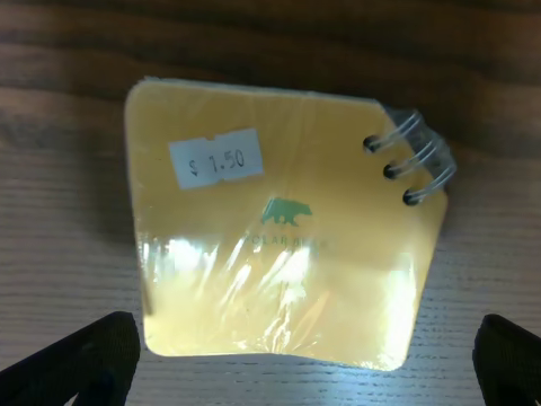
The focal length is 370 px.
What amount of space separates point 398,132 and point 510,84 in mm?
37

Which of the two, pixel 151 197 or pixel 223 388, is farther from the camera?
pixel 223 388

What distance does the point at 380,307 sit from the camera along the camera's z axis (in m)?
0.102

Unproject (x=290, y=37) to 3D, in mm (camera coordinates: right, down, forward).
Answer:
(5, -42, 92)

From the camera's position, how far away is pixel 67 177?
0.362ft

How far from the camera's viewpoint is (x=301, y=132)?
0.088 m

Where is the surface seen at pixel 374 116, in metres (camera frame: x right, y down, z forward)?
(0.025, -0.021, 0.086)

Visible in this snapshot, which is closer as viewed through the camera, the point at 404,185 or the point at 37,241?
the point at 404,185

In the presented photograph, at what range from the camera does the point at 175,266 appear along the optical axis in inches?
3.89

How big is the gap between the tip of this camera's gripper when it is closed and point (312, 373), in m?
0.050

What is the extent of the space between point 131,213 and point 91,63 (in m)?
0.042

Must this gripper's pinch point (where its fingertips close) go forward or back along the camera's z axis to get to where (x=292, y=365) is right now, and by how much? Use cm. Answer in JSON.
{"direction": "forward", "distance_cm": 3.8}

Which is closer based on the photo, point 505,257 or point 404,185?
point 404,185

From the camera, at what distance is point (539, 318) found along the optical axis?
4.72 inches

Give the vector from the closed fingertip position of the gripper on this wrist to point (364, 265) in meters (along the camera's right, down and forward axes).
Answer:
(0.018, -0.017, 0.003)

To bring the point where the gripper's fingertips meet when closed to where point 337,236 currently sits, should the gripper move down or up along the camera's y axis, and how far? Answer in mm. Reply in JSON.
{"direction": "up", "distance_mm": 25}

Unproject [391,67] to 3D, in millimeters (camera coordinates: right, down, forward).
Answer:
(32, -36, 93)

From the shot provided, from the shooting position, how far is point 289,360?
5.21 inches

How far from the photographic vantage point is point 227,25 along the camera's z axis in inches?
3.64

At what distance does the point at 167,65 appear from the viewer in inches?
3.83

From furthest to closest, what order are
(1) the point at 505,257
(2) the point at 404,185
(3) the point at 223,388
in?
(3) the point at 223,388
(1) the point at 505,257
(2) the point at 404,185

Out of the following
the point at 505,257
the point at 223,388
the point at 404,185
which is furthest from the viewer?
the point at 223,388

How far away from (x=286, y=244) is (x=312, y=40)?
53mm

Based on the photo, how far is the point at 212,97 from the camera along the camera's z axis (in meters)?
0.086

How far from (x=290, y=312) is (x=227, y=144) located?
0.164ft

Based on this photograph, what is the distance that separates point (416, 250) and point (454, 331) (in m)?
0.049

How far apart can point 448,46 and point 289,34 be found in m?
0.041
